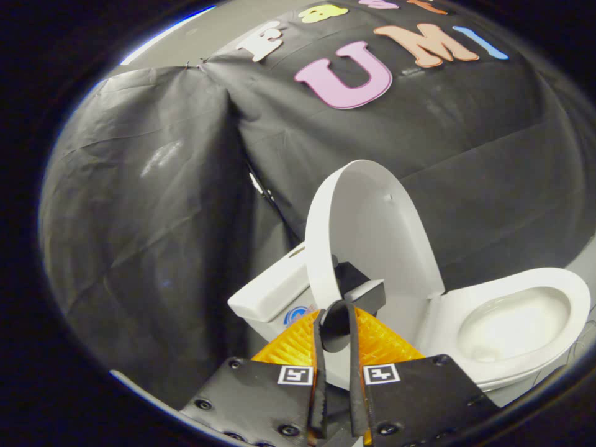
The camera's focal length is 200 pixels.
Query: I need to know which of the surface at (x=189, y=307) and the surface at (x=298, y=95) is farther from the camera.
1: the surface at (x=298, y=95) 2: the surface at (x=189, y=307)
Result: 1
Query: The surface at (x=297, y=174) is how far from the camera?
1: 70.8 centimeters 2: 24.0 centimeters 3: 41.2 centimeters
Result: 1
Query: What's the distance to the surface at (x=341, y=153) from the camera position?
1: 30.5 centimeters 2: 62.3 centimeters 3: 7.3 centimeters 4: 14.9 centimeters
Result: 2
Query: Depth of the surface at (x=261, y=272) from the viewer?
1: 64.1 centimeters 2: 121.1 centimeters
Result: 1
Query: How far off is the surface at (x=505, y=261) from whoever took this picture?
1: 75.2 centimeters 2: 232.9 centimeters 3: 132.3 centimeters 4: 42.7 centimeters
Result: 4
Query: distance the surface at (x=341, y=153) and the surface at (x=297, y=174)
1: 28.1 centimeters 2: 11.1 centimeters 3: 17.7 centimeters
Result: 3
